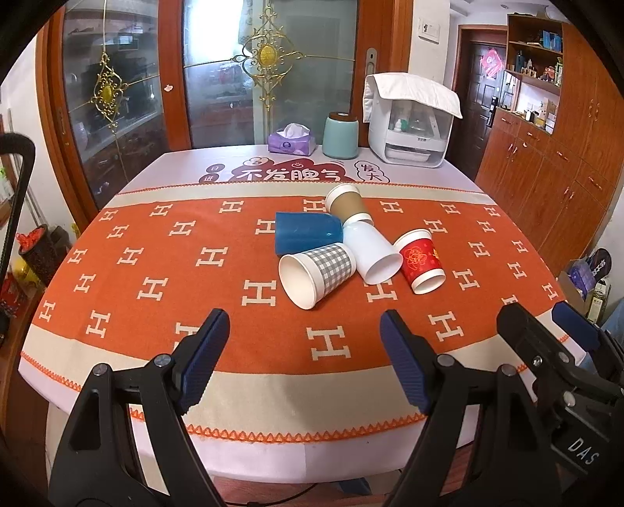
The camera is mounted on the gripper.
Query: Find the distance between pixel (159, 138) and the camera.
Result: About 179.7 centimeters from the camera.
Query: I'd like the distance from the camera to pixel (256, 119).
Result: Its depth is about 78.4 centimeters.
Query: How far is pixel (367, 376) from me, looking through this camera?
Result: 24.1 centimeters or so.
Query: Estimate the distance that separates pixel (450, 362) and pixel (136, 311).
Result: About 37.6 centimeters.
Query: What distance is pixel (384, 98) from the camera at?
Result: Roughly 54.0 centimeters from the viewpoint.
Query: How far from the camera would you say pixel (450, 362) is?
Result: Looks like 6.8 centimeters.
